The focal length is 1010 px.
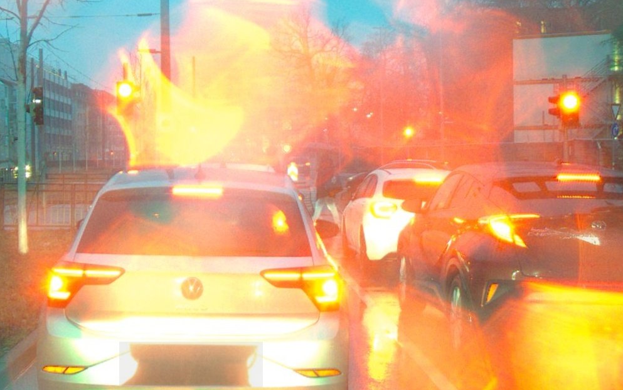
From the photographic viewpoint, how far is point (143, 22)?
102ft

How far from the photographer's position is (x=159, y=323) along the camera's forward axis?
508cm

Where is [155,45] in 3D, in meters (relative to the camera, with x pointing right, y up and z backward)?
(-4.85, 4.43, -31.27)

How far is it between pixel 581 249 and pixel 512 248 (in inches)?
18.7

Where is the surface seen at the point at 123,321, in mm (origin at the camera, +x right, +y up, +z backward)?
(-949, -611, -5109)

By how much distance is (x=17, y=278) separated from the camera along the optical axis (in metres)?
11.8

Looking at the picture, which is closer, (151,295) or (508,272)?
(151,295)

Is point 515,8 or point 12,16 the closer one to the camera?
point 515,8

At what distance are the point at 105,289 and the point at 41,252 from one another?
1010 cm

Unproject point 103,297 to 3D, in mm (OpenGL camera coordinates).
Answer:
(-1062, -497, -5147)

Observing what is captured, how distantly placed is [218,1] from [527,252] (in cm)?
2504

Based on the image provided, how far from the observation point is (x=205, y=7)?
103 feet

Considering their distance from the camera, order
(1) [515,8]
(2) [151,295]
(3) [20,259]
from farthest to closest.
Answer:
1. (3) [20,259]
2. (1) [515,8]
3. (2) [151,295]

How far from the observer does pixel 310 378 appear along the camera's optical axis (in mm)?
5155

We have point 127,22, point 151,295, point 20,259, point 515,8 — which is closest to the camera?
point 151,295

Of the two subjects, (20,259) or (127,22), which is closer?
(20,259)

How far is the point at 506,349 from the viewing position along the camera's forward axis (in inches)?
292

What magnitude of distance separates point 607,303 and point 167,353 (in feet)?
12.0

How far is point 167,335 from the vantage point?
5.09 m

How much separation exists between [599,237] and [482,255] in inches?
32.9

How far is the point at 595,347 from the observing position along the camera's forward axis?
7.37 m

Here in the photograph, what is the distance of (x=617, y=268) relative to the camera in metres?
7.40

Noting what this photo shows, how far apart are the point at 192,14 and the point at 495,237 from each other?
81.4 feet
